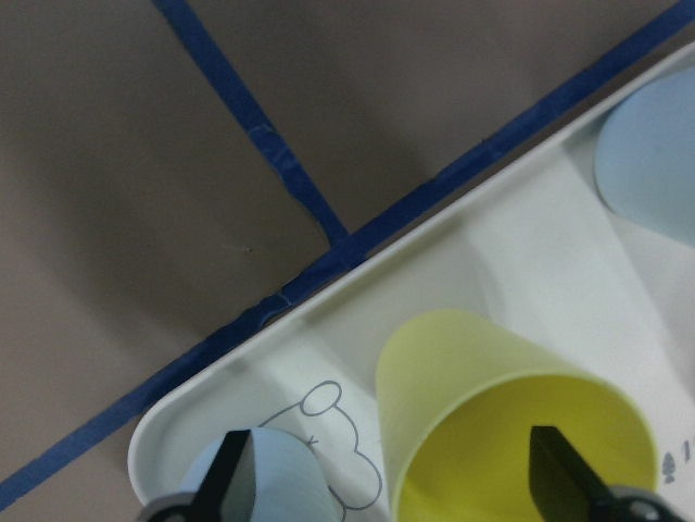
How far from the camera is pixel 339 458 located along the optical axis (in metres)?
0.23

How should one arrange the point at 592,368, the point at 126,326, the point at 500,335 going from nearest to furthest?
1. the point at 500,335
2. the point at 126,326
3. the point at 592,368

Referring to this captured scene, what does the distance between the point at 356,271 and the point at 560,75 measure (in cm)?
11.3

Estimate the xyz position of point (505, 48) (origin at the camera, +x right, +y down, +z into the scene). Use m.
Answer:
(0.058, -0.082, 0.197)

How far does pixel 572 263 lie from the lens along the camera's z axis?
8.51 inches

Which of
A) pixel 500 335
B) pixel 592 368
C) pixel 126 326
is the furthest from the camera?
pixel 592 368

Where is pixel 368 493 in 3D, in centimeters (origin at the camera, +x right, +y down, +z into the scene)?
(0.6, 10.7, 23.3)

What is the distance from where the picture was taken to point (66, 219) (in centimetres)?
19.3

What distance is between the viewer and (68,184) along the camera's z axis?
190mm

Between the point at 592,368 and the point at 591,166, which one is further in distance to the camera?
the point at 592,368

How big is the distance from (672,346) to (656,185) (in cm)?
10.2

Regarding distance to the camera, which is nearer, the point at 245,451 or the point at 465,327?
the point at 245,451

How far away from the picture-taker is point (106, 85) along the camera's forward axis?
0.18 metres

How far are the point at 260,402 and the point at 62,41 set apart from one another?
156 millimetres

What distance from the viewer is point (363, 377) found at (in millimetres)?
219

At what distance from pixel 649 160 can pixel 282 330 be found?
0.15 m

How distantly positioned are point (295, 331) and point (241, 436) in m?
0.08

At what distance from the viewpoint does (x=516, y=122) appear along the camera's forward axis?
205 millimetres

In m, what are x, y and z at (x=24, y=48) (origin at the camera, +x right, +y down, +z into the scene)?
(-0.117, -0.075, 0.178)

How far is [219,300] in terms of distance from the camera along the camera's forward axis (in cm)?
20.8

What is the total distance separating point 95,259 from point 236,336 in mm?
63

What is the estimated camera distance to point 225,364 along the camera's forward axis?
0.21 meters

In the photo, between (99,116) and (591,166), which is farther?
(591,166)
